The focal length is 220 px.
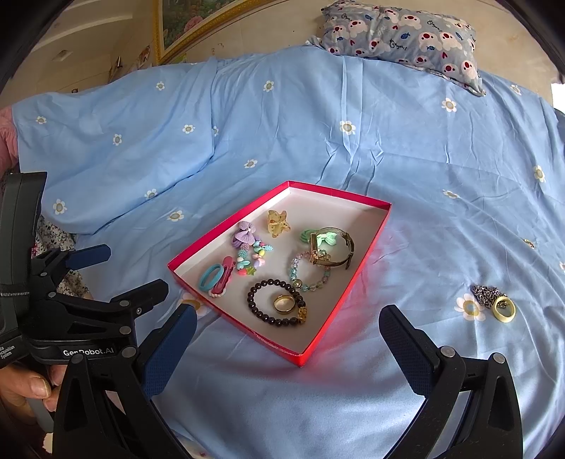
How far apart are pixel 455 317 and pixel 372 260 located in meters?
0.132

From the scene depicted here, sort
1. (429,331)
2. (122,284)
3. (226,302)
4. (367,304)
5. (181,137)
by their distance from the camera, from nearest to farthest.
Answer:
(429,331) → (367,304) → (226,302) → (122,284) → (181,137)

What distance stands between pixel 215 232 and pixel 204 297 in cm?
13.0

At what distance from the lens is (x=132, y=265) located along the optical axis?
0.356 m

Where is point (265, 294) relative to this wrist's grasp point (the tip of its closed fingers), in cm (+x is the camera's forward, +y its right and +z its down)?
(11.2, -2.5, 2.3)

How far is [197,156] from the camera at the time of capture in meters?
0.743

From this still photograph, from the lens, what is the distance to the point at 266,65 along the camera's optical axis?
0.594 m

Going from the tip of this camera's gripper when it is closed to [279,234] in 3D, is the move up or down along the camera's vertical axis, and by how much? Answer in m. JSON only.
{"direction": "up", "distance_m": 0.048}

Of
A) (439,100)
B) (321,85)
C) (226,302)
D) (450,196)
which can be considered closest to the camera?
(226,302)

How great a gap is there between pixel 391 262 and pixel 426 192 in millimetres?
251

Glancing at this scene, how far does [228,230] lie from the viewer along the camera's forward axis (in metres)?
0.336

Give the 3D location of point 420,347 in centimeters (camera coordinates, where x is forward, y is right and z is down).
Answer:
(6.3, 5.0, 3.9)

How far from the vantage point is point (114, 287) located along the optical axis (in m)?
0.309

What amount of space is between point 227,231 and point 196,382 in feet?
0.758

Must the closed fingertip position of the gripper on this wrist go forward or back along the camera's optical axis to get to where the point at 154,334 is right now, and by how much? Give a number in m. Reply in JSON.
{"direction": "back", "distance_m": 0.058}

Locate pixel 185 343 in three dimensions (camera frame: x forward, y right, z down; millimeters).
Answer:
(85, -47, 47)

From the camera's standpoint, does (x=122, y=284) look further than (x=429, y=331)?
Yes

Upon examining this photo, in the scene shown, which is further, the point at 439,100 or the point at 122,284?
the point at 439,100

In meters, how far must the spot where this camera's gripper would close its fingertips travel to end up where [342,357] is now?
0.086

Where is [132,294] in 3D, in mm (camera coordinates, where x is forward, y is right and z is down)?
(118, -105, 35)

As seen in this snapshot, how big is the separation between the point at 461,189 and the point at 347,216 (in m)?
0.318

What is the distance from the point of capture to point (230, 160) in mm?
731

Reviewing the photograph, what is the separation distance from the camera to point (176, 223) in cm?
45.0

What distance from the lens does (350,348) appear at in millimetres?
171

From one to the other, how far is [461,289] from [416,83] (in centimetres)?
58.0

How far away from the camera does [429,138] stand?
0.441m

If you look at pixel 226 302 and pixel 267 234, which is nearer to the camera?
pixel 226 302
